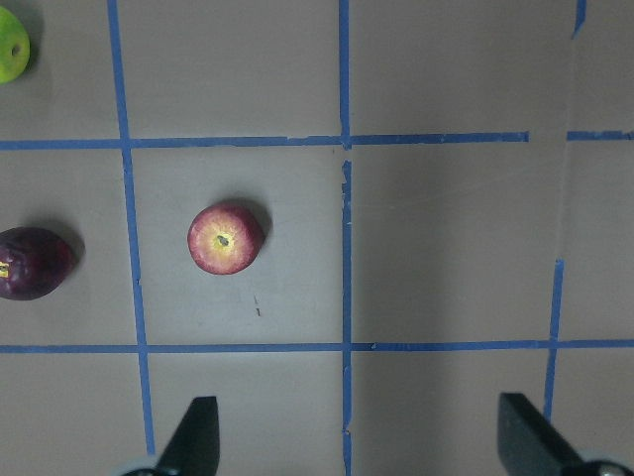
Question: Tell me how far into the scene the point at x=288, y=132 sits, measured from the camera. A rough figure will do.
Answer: 19 inches

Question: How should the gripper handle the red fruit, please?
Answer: Grip it gently around its sides to avoid bruising.

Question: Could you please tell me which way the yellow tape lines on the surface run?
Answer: The tape is blue, running both ways in a grid.

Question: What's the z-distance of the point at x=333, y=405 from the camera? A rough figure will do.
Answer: 21 inches

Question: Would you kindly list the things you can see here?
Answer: I can see a red apple, a green fruit, a dark purple item, a pale surface with blue tape lines, and dark gripper fingers at the bottom edge.

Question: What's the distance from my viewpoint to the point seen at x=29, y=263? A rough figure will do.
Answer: 17 inches

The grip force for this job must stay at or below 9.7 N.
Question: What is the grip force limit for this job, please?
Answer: The grip force limit for this job is 9.7 N.

